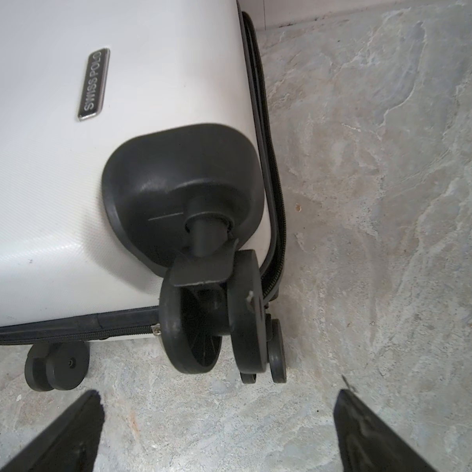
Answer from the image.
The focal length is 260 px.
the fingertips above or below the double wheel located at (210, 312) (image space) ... below
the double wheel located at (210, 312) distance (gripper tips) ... 4 cm
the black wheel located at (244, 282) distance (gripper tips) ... 5 cm
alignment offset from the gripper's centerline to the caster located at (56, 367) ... left 18 cm / down 16 cm
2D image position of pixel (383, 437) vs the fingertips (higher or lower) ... lower
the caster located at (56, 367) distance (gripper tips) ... 28 cm
